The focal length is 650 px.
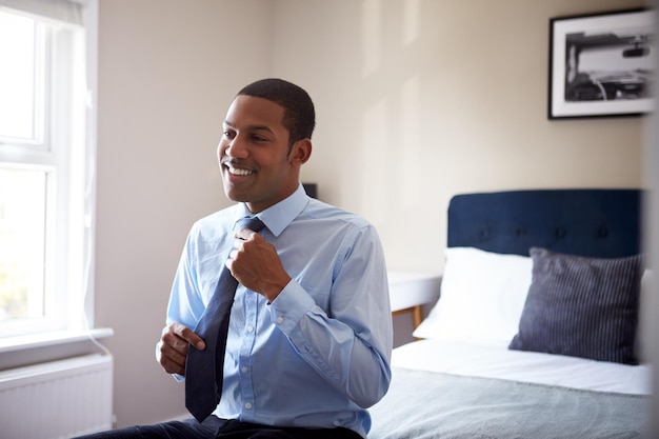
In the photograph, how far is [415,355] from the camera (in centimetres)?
256

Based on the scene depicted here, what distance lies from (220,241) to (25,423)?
59.7 inches

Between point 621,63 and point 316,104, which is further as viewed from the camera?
point 316,104

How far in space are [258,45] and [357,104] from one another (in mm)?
734

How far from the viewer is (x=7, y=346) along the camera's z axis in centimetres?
260

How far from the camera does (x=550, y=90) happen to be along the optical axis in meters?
3.18

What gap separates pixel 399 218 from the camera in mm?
3652

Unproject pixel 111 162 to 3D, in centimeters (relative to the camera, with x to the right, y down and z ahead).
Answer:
(-103, -27, 309)

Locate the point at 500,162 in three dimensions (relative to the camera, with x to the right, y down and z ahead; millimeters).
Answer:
(872, -290, 3328)

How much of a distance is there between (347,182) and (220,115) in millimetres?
832

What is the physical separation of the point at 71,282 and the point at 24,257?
22 centimetres

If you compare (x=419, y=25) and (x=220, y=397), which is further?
(x=419, y=25)

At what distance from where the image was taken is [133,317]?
320 cm

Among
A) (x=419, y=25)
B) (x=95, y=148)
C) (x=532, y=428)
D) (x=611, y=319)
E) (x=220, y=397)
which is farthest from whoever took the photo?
(x=419, y=25)

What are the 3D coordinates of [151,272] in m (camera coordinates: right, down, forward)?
(-0.90, 0.27, 3.29)

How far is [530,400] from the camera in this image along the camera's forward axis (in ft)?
6.37

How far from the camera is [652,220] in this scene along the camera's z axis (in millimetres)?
346

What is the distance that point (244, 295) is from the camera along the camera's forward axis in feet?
4.89

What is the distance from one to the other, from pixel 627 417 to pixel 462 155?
1.87 metres

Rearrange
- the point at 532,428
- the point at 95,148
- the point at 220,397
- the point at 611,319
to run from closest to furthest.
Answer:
the point at 220,397
the point at 532,428
the point at 611,319
the point at 95,148

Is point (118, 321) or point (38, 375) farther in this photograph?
point (118, 321)

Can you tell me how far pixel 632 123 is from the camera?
299 cm

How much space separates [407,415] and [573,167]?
5.98 feet
